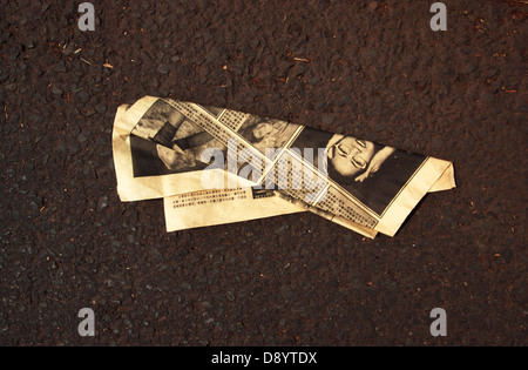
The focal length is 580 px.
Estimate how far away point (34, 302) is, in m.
0.482
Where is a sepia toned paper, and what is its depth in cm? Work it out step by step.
Position in the image: (268, 165)
Endpoints: (115, 148), (453, 186)
Apparent span = sqrt((453 - 115)^2 + (186 - 148)^2) = 340 px
Real span ≈ 28.0 cm
Distance = focal length * real span / apparent span = 580 * 28.0 / 340 = 47.8 cm
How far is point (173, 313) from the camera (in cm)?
48.1
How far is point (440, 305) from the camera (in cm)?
47.7
